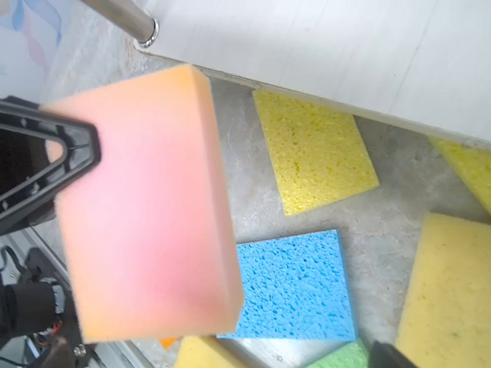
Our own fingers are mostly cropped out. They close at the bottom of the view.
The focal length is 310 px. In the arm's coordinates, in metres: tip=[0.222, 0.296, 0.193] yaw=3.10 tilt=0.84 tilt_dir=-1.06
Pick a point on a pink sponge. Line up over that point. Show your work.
Pink sponge: at (146, 206)
Spot straight below the gripper: (336, 302)
Gap right in the image ≈ -0.039 m
Gap up in the image ≈ 0.048 m
Image right, in the arm's axes = (cos(yaw), sin(yaw)) = (cos(3.10), sin(3.10)) = (-0.999, 0.042)
Image up, in the arm's axes = (-sin(yaw), cos(yaw)) = (-0.042, -0.999)
Move = gap right × image right + gap up × image up = -0.039 × (-0.999, 0.042) + 0.048 × (-0.042, -0.999) = (0.037, -0.050) m
Goal = tip + move = (0.222, 0.296) + (0.037, -0.050) = (0.259, 0.246) m
Distance to move = √(0.037² + (-0.050)²) = 0.062 m
Lined up already (within 0.02 m)? 0.062 ≥ 0.02, so no
